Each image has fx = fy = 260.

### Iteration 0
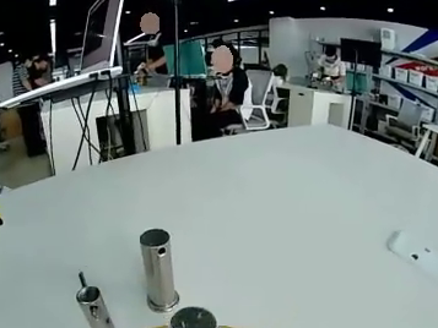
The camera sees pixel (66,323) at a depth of 5.6 inches.

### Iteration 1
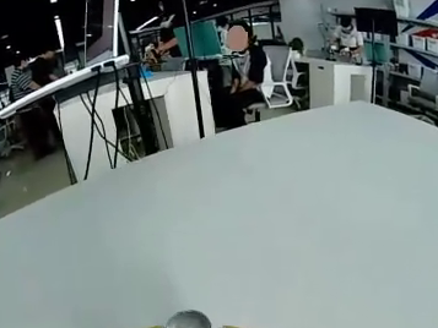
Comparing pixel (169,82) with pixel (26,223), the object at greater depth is pixel (169,82).
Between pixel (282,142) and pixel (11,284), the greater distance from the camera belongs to pixel (282,142).
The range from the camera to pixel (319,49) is 191.6 inches.
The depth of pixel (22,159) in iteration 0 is 111.3 inches.
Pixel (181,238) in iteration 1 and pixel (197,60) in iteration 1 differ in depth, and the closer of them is pixel (181,238) in iteration 1.
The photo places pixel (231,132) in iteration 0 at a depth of 95.1 inches.
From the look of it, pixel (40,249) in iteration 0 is 8.7 inches from the camera.
